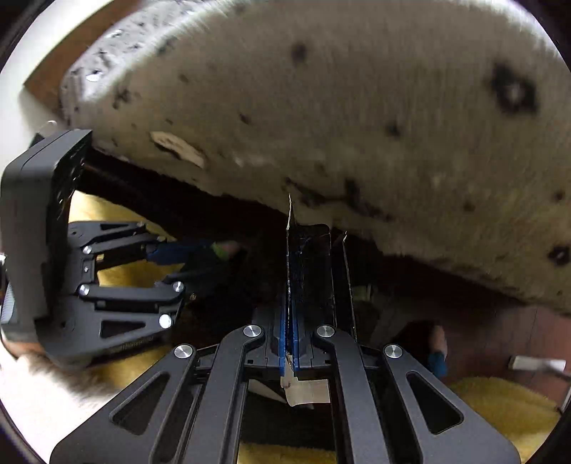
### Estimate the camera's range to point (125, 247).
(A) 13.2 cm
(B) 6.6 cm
(A) 13.2 cm

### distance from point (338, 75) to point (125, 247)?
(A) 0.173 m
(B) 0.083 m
(A) 0.173 m

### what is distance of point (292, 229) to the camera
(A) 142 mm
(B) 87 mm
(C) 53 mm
(A) 142 mm

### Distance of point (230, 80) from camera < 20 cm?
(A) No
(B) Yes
(B) Yes

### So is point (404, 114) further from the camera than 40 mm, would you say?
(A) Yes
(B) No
(A) Yes

